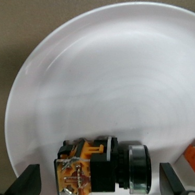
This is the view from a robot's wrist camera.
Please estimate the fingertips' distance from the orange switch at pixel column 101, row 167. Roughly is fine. 3 centimetres
